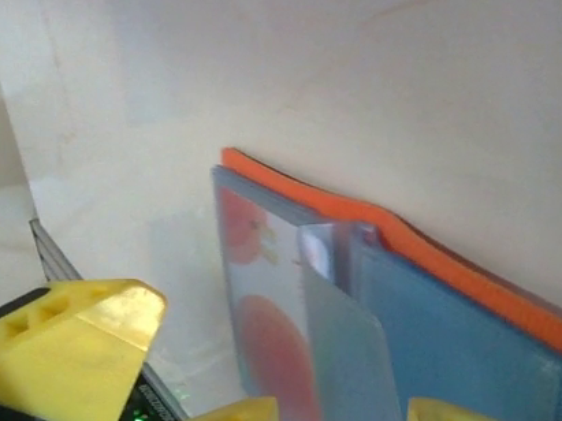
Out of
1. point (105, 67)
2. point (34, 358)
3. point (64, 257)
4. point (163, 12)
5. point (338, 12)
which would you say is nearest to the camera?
point (338, 12)

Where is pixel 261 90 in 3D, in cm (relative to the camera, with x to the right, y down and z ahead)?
(-0.5, -3.4, 15.7)

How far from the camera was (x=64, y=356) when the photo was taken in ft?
0.57

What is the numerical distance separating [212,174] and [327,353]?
7.6 cm

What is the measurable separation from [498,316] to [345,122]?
58mm

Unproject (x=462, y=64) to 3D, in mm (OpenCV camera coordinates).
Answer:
(34, -27, 98)

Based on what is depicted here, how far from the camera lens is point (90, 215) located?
1.237 ft

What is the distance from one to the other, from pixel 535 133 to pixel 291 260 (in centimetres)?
8.6

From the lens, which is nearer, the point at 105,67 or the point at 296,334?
the point at 296,334

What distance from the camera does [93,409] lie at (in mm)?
185

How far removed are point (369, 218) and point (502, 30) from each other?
0.182 feet

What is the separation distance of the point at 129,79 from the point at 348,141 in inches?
5.57

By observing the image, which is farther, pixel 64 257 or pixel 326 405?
pixel 64 257

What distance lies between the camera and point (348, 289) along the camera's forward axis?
0.458 feet

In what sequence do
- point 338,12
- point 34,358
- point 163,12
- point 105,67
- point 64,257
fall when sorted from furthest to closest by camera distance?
point 64,257 > point 105,67 > point 163,12 > point 34,358 > point 338,12

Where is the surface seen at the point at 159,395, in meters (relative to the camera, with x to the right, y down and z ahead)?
(-0.083, 0.127, 0.374)

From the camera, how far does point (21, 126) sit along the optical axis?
0.48 m

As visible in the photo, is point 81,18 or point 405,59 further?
point 81,18

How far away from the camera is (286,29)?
139mm

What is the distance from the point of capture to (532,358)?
9.4 centimetres

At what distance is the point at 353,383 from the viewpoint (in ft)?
0.50

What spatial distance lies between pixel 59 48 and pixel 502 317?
0.29 meters

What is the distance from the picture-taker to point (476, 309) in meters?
0.10
